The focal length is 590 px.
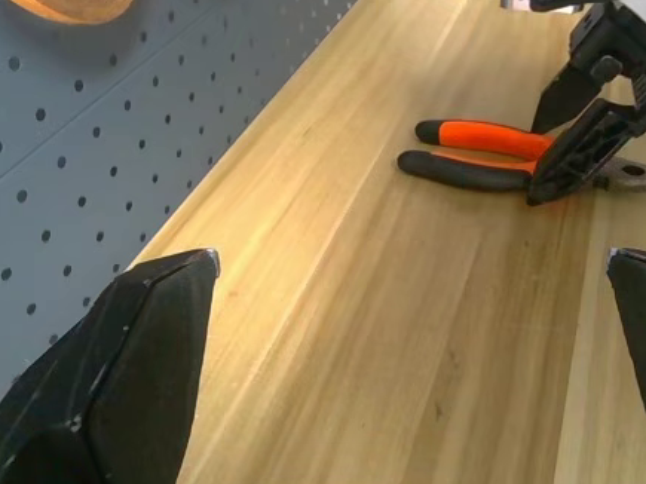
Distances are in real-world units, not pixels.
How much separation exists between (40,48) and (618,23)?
25.2cm

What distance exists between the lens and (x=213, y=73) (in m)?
0.343

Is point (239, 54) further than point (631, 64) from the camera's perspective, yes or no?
Yes

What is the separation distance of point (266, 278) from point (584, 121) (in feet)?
0.609

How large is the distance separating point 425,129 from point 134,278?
1.015 feet

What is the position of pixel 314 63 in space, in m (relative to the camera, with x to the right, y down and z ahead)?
(-0.007, -0.139, 0.449)

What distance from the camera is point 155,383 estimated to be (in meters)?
0.076

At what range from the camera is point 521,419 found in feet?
0.790

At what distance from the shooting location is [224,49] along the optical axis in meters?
0.348

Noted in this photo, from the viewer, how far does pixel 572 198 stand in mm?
326

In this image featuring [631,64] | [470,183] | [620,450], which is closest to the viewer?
[620,450]

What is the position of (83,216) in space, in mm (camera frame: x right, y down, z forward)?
(-112, -13, 282)

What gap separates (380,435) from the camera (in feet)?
0.800

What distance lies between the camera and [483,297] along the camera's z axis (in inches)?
11.27

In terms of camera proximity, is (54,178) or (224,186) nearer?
(54,178)

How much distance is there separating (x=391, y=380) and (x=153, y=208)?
15.9cm

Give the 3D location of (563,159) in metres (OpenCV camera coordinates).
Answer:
(0.130, -0.045, 0.305)

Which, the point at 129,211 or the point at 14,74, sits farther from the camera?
the point at 129,211

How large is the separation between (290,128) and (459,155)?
0.113 m

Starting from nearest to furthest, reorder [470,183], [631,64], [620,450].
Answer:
[620,450] < [631,64] < [470,183]

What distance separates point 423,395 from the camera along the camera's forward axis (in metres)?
0.254

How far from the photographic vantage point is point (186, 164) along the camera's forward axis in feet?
1.117

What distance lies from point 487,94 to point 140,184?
242 mm
